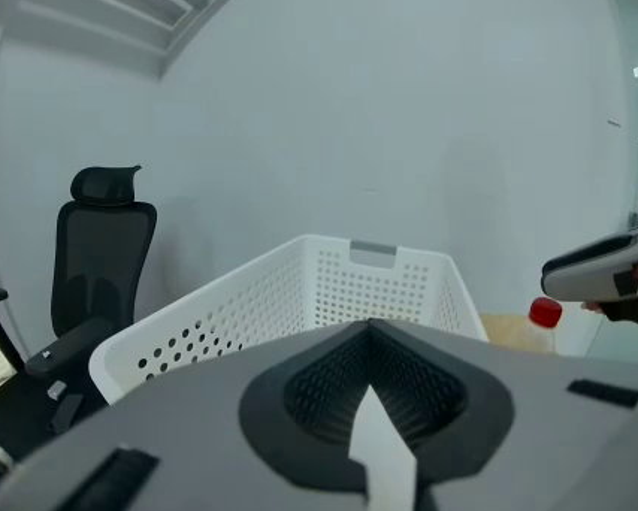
1. Estimate depth: point [396, 284]. Answer in cm.
approx. 36.7 centimetres
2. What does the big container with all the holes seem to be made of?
Plastic
3. How far away from the viewer does the basket located at [310, 296] sit (cm)?
approx. 43.3 centimetres
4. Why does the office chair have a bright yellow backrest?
It doesn't; the backrest is black.
5. Camera distance of point [293, 133] (cm)?
approx. 81.1 centimetres
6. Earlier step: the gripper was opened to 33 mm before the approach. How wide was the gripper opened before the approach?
The gripper was opened to 33 mm.
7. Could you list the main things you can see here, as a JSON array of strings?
["laundry basket", "office chair", "bottle", "gripper", "wall"]
